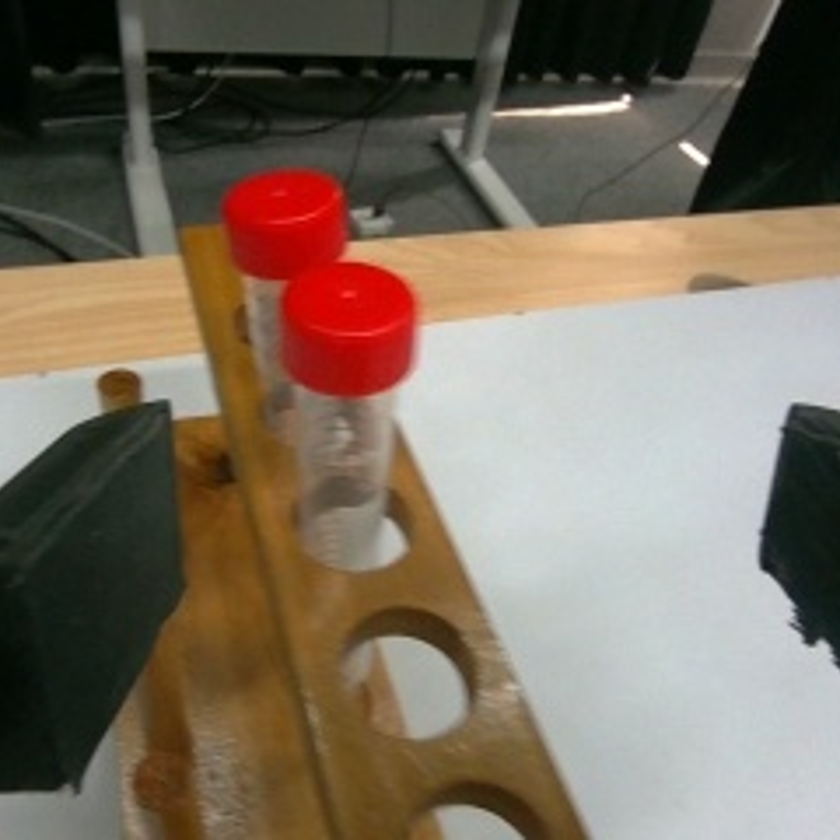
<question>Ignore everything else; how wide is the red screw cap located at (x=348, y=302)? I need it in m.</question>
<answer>0.019 metres</answer>
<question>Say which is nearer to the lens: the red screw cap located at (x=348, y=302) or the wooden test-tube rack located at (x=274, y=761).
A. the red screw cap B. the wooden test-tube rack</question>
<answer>A</answer>
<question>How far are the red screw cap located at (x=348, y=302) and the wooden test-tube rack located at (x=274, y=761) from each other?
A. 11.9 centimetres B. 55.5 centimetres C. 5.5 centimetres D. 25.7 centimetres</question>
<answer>A</answer>
